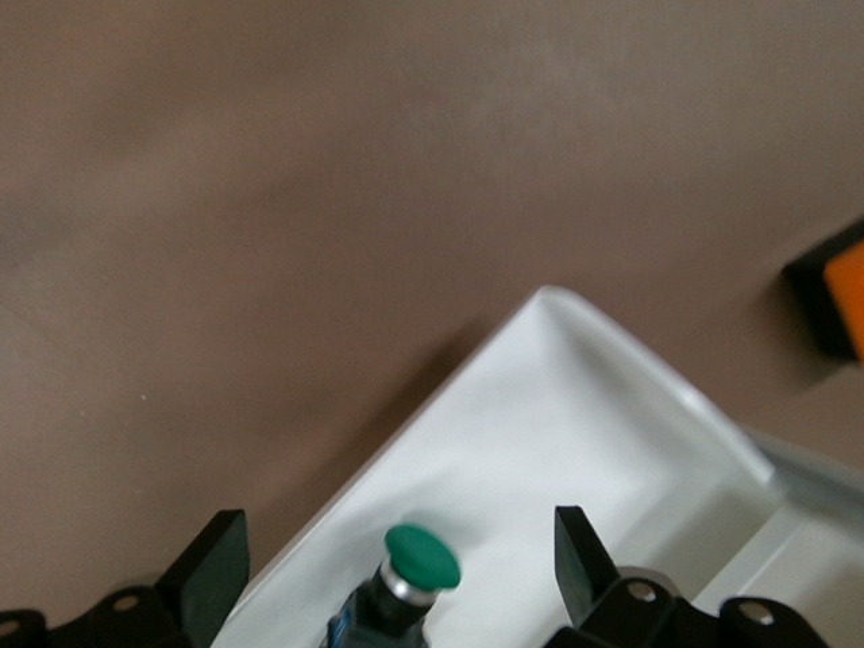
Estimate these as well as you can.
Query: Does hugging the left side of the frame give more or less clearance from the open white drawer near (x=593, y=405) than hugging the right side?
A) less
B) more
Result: B
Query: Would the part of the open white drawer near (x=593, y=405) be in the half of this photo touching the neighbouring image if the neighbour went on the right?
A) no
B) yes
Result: B
